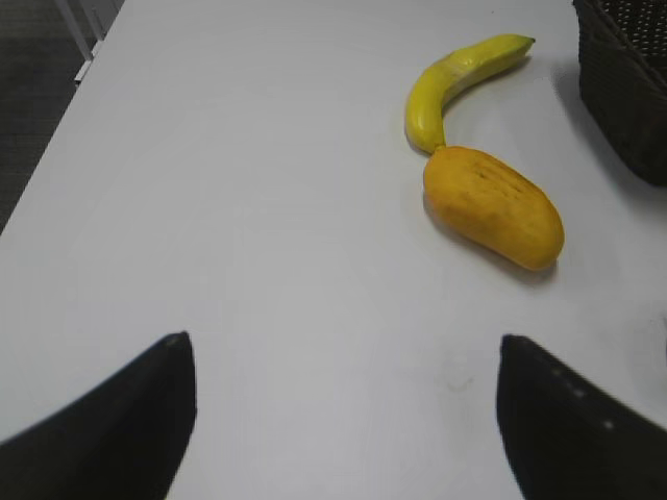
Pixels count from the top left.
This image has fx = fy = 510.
Give the pixel coordinates of a mango.
(493,207)
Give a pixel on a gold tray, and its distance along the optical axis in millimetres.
gold tray not found
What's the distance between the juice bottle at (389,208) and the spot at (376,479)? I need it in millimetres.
juice bottle not visible
